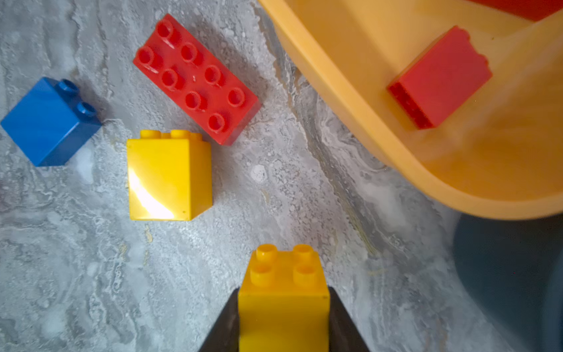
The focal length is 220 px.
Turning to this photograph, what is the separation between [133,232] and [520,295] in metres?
0.198

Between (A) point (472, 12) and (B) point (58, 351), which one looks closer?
(A) point (472, 12)

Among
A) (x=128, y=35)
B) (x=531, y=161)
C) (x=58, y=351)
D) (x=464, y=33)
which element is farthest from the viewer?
(x=58, y=351)

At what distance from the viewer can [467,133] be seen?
0.421 feet

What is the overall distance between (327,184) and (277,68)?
73mm

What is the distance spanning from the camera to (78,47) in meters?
0.140

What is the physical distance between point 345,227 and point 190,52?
130 millimetres

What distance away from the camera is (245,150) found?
141 mm

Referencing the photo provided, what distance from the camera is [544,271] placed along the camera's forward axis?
0.248 ft

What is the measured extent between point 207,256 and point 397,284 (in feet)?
0.406

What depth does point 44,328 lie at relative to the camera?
0.158 m

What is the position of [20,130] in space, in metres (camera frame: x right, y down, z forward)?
(-0.150, -0.025, 0.130)

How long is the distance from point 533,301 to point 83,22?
25.4 cm

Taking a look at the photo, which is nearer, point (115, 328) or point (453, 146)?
point (453, 146)

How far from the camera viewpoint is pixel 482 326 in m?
0.144

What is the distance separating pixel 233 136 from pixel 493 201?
11.6cm

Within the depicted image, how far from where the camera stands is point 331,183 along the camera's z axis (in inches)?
5.52

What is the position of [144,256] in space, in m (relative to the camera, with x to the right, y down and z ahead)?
(-0.091, 0.049, 0.150)

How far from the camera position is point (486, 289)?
105 millimetres

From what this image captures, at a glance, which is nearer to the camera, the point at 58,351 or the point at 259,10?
the point at 259,10

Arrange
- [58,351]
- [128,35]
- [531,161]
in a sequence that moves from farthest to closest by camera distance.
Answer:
[58,351], [128,35], [531,161]

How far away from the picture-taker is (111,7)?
137mm

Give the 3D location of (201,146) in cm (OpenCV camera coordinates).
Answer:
(-4.5, -1.6, 12.7)
